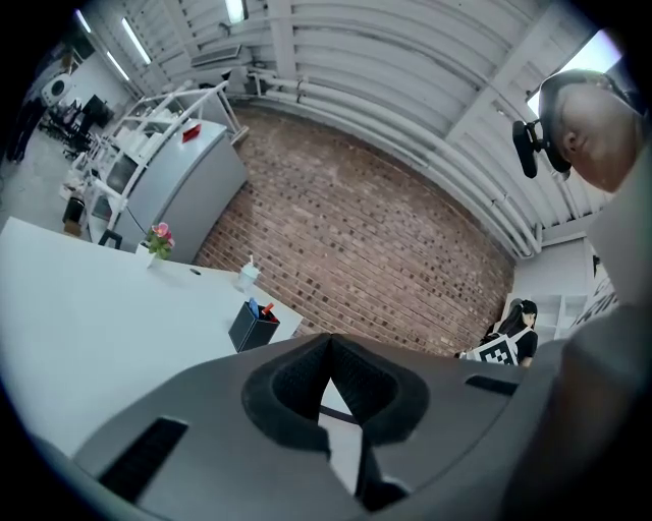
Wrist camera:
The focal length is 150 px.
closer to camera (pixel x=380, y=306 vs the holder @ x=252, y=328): The holder @ x=252, y=328
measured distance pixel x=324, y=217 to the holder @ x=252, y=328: 1090 millimeters
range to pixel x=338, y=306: 1190 millimeters
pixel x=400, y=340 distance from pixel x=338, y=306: 641 millimeters
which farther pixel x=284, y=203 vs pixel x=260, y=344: Pixel x=284, y=203
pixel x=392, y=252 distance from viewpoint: 1283 millimeters
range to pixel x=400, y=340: 1175 millimeters
